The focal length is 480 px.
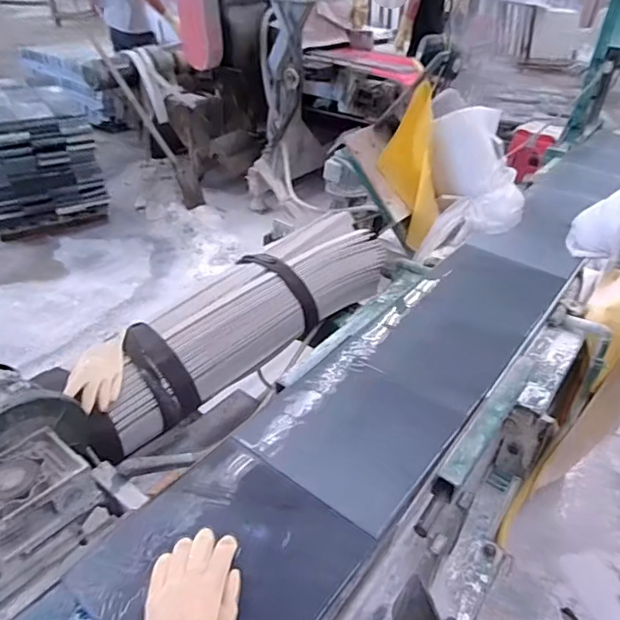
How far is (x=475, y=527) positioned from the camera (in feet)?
3.378

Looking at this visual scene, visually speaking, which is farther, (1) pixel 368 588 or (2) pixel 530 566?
(2) pixel 530 566

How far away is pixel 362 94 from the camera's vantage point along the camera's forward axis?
8.799 ft

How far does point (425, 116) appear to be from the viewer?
4.607 feet

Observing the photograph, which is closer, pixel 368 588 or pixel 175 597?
pixel 175 597

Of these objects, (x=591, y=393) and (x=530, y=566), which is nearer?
(x=591, y=393)

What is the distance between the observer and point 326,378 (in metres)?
0.979

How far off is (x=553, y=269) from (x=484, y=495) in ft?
2.046

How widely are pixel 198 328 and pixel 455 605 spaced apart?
0.808 meters

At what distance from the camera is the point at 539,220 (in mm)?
1440

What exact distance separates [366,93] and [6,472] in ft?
8.263

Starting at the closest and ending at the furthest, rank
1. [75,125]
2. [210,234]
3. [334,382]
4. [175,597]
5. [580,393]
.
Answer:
[175,597] < [334,382] < [580,393] < [75,125] < [210,234]

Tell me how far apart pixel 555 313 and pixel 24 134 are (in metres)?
2.209

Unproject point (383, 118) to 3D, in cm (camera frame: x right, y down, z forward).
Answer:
(22.9, -57.6, 151.0)

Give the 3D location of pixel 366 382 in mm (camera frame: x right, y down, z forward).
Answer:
(118, 152, 988)

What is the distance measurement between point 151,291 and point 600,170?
2.034 m

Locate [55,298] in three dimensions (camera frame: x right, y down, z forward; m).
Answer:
(-1.105, -0.044, 2.203)

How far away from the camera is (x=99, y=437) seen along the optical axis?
3.077 feet

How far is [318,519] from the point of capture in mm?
678

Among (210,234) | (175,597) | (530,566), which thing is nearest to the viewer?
(175,597)

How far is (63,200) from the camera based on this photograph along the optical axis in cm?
250.0

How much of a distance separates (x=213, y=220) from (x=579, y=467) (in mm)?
2245

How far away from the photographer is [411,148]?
1482 mm
